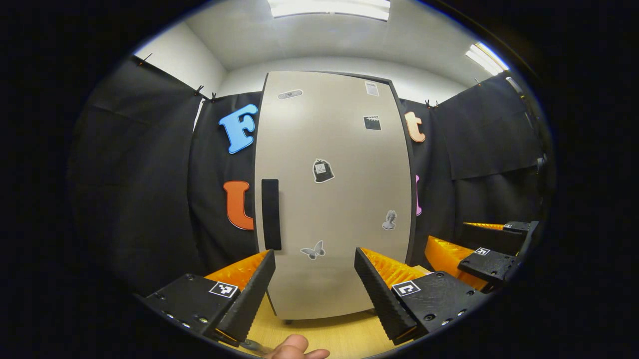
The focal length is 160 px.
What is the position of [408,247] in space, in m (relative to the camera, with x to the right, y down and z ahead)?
(0.211, 0.177, 0.303)

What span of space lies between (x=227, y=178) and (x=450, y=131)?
58.23 inches

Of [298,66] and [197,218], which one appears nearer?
[197,218]

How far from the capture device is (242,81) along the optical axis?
0.951 meters

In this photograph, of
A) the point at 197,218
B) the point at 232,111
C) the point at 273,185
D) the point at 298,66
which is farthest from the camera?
the point at 298,66

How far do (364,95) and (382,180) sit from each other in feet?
0.828

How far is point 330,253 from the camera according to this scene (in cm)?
29.2

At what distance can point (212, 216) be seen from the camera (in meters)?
0.689

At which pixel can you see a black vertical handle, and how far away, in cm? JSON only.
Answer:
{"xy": [269, 214], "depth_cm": 27.8}

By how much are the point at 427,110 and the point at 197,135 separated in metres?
1.636

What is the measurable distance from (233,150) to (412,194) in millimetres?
871

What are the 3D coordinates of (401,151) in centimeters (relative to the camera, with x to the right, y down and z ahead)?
(19.3, -7.9, 33.2)

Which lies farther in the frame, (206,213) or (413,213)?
(206,213)

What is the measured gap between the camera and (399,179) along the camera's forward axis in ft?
1.062

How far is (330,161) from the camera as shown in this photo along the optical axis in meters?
0.316

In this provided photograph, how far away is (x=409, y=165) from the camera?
1.079 ft

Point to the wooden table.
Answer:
(344,339)

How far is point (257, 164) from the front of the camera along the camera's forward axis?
0.295m

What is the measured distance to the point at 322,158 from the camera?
0.315 m
